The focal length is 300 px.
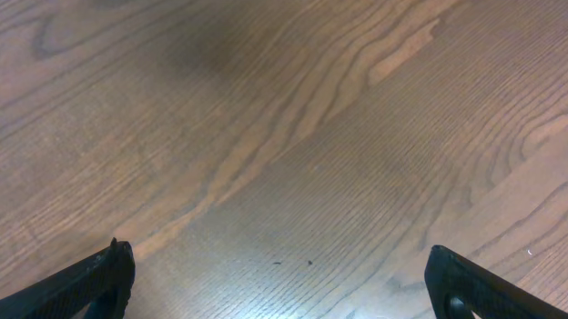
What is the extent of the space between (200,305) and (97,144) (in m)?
0.206

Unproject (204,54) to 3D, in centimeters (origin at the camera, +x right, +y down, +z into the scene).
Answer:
(-9.1, -12.0, 33.5)

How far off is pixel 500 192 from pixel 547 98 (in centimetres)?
13.1

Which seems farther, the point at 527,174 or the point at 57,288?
the point at 527,174

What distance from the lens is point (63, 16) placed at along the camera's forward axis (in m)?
0.328

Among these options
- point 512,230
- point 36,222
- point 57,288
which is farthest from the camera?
point 512,230

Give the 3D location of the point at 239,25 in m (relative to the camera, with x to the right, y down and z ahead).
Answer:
(-0.051, -0.156, 0.341)

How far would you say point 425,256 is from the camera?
0.329 metres

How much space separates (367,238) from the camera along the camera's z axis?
1.072 ft

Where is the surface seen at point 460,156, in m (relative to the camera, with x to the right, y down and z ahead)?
(0.204, -0.003, 0.343)

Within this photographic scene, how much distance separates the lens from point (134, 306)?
0.304m

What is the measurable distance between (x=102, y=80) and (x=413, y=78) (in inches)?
14.04

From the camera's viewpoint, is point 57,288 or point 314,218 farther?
point 314,218

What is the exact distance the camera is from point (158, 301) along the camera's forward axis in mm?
306

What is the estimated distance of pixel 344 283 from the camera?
32.1 cm

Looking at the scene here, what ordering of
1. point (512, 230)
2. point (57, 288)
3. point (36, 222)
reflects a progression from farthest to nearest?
point (512, 230)
point (36, 222)
point (57, 288)

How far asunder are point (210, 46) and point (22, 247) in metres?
0.294

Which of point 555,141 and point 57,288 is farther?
point 555,141

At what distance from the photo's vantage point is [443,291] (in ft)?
0.285

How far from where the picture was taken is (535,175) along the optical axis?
34.7 centimetres

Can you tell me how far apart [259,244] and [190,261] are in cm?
7.5

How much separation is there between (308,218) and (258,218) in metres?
0.054

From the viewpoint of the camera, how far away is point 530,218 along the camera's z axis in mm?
341
